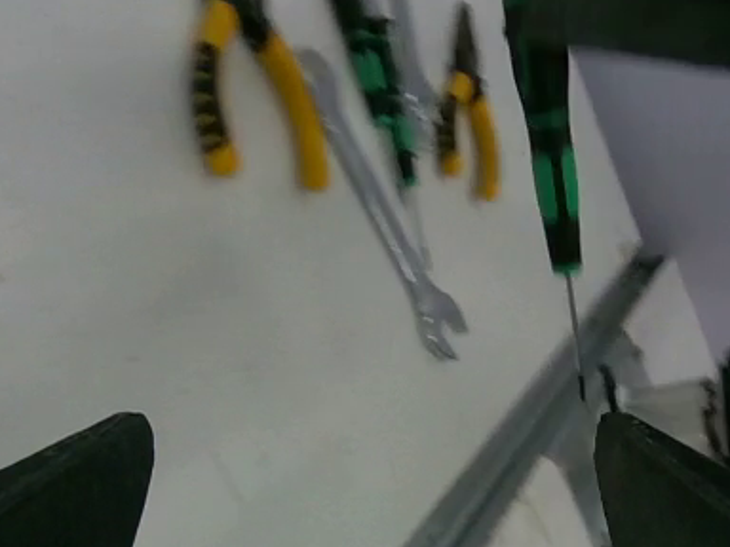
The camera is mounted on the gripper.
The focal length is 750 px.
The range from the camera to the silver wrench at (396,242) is 16.1 in.
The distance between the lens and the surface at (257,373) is 12.3 in.
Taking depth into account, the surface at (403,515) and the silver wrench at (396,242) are 5.7 in apart.
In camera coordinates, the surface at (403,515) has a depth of 14.1 in.
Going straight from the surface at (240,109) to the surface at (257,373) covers 4.8 in.
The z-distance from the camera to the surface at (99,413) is 10.0 in.
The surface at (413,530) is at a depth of 14.1 in.
